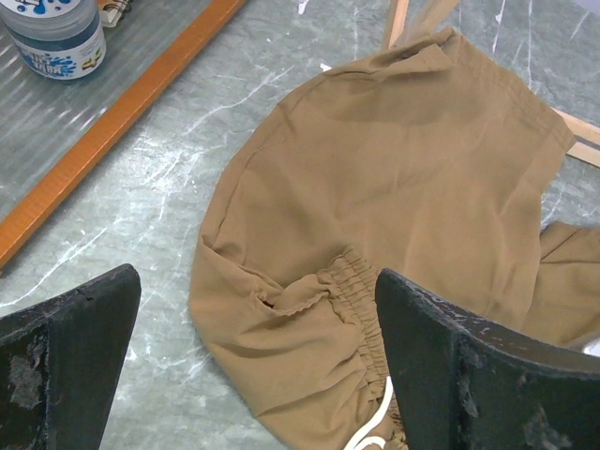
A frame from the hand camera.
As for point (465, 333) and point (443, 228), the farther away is point (443, 228).
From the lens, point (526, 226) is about 42.5 cm away.
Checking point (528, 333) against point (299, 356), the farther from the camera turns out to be point (528, 333).
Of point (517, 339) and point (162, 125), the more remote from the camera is point (162, 125).
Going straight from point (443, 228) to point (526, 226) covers 9.1 cm.
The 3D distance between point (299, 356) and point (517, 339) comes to 22.3 cm.
